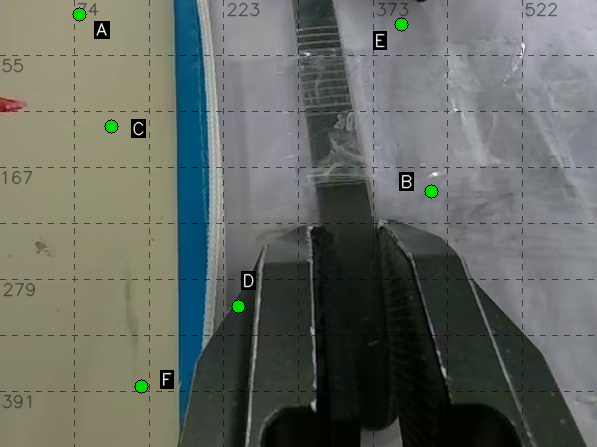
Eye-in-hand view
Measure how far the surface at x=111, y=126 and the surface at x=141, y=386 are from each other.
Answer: Approx. 5.3 cm.
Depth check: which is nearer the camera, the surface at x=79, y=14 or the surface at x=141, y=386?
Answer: The surface at x=141, y=386.
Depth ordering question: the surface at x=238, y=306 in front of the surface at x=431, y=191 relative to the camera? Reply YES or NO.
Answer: YES.
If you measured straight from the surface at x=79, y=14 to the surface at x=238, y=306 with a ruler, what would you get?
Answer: Approx. 8.7 cm.
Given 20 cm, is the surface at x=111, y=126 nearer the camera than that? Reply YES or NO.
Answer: YES.
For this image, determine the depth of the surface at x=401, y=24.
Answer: Approx. 12.0 cm.
